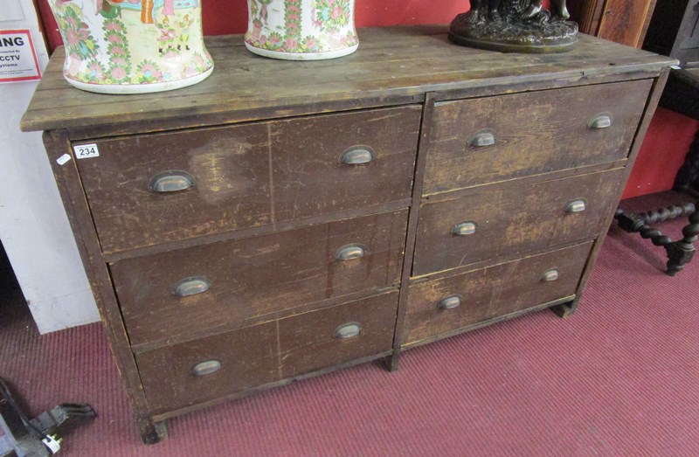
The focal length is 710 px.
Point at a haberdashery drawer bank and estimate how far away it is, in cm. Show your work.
Position in the image: (336, 201)
Endpoints: (83, 258), (642, 135)
Apparent size = √((642 − 83)² + (258 − 135)²) = 572 px
Real size ≈ 136.3 cm
Distance = focal length × real size ÷ apparent size = 710 × 136.3 ÷ 572 = 169.2 cm
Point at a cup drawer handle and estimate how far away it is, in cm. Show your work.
Position in the image: (171, 182)
Endpoints: (148, 184), (193, 178)
Apparent size = √((193 − 148)² + (184 − 178)²) = 45 px
Real size ≈ 9.3 cm
Distance = focal length × real size ÷ apparent size = 710 × 9.3 ÷ 45 = 146.7 cm
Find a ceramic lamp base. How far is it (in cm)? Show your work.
Position in the image: (141, 86)
Endpoints: (71, 85), (212, 71)
Apparent size = √((212 − 71)² + (85 − 71)²) = 142 px
Real size ≈ 28.6 cm
Distance = focal length × real size ÷ apparent size = 710 × 28.6 ÷ 142 = 143.0 cm
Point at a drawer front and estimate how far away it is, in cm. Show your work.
Position in the image: (246, 174)
Endpoints: (89, 200), (414, 148)
Apparent size = √((414 − 89)² + (200 − 148)²) = 329 px
Real size ≈ 70.1 cm
Distance = focal length × real size ÷ apparent size = 710 × 70.1 ÷ 329 = 151.3 cm
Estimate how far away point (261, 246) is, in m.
1.625
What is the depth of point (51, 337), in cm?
217.5
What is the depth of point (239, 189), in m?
1.515
